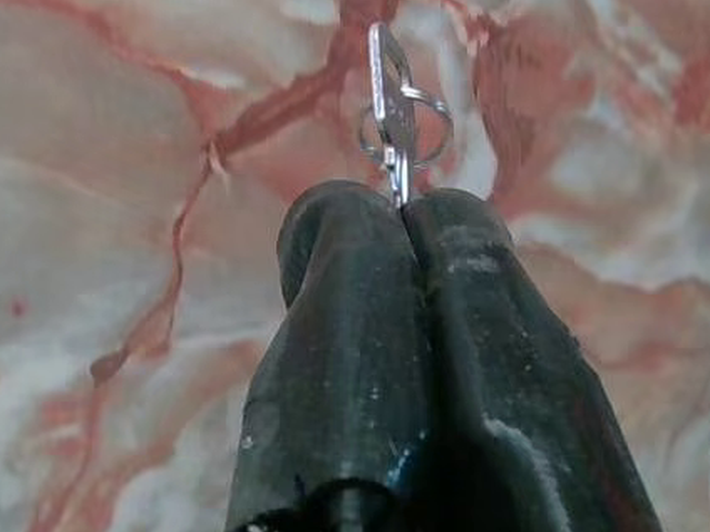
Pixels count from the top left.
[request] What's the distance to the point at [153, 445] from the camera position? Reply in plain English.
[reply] The point at [153, 445] sits 235 mm from the camera.
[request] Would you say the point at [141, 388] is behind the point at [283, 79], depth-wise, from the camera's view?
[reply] yes
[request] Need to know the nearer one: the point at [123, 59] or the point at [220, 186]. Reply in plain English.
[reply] Of the two, the point at [123, 59] and the point at [220, 186], the one nearest the camera is the point at [123, 59].
